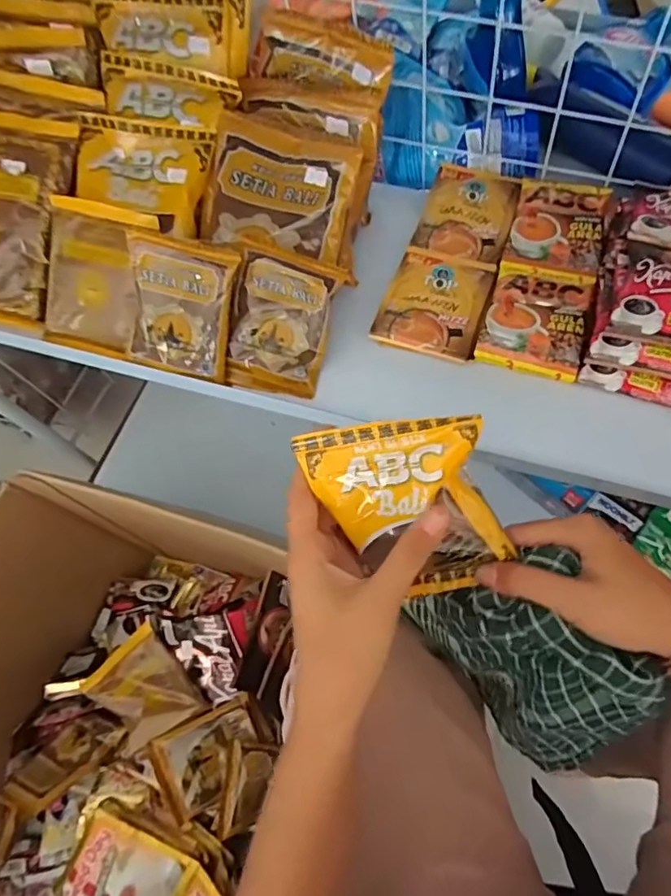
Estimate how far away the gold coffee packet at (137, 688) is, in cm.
62.4
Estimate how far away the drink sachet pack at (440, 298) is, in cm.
50.5
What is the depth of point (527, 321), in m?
0.480
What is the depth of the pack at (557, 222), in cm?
52.5
